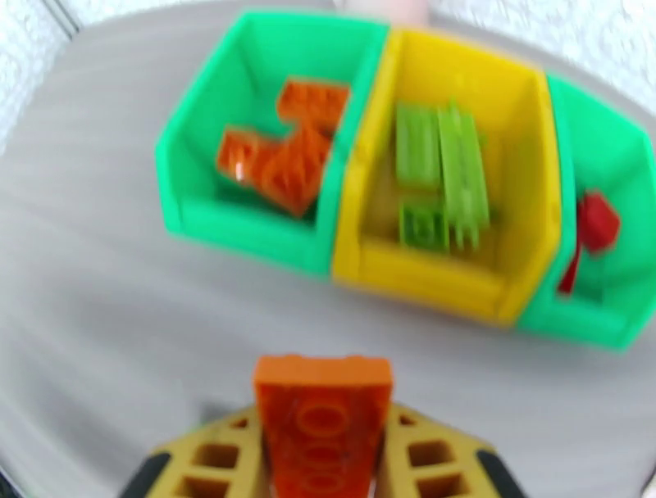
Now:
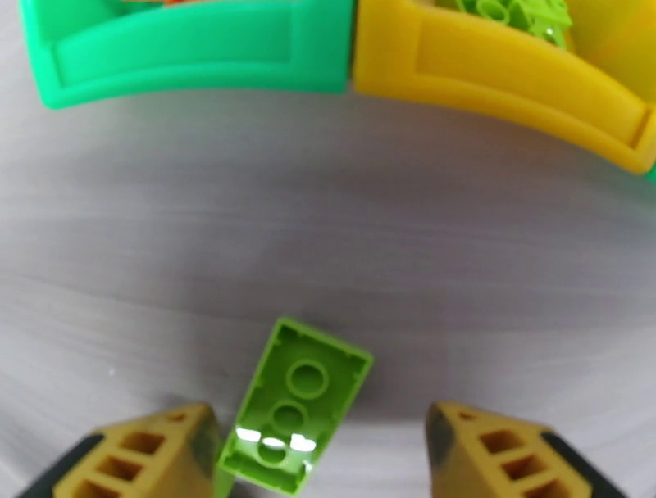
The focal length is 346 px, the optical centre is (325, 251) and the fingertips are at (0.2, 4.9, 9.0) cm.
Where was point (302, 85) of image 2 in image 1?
[307, 274]
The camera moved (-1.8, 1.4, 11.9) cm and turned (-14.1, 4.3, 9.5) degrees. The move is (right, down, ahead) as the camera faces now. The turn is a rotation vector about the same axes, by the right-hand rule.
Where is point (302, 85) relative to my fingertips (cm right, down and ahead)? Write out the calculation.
Same point in image 1: (307, 274)
Lens distortion: too large to triangulate
Depth by eye ≈ 8.6 cm
Right of the camera ≈ -0.6 cm
Down from the camera ≈ -4.5 cm
From the fingertips = (right, down, depth) - fingertips = (-0.6, -4.5, 8.6) - (0.2, 4.9, 9.0) = (-0.8, -9.4, -0.4) cm
Between the fingers? no
